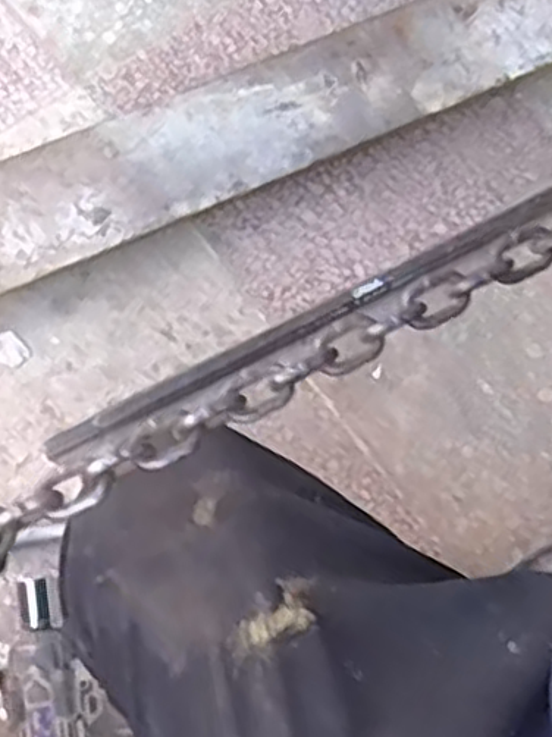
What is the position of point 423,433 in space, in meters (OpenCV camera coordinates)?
(0.147, 0.064, 0.911)

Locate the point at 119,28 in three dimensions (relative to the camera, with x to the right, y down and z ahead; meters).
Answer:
(-0.182, -0.397, 1.050)

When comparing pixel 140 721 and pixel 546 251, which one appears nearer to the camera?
pixel 546 251

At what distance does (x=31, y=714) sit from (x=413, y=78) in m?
0.71

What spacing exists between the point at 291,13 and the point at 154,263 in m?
0.36

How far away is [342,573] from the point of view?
1.752 feet

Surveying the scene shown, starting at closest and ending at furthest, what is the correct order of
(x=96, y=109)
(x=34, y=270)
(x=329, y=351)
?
(x=329, y=351), (x=34, y=270), (x=96, y=109)

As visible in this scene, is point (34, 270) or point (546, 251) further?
point (34, 270)

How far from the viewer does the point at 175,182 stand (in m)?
0.92

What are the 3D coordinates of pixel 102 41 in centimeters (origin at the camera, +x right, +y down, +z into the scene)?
(-20.2, -37.9, 104.6)

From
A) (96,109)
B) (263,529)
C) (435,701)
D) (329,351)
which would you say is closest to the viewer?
(329,351)

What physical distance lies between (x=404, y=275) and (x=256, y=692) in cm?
52.9

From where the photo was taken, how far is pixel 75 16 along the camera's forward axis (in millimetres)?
1056

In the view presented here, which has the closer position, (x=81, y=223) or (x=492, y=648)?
(x=492, y=648)

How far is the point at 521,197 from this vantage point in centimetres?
97.2

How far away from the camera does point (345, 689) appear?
487 millimetres

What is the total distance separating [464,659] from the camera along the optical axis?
1.640ft

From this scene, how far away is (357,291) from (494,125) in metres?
0.27

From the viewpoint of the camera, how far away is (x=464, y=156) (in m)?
1.01

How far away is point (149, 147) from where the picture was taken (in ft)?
2.98

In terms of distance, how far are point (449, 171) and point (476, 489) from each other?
354 millimetres

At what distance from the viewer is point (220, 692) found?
0.50 metres

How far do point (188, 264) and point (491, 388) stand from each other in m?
0.34
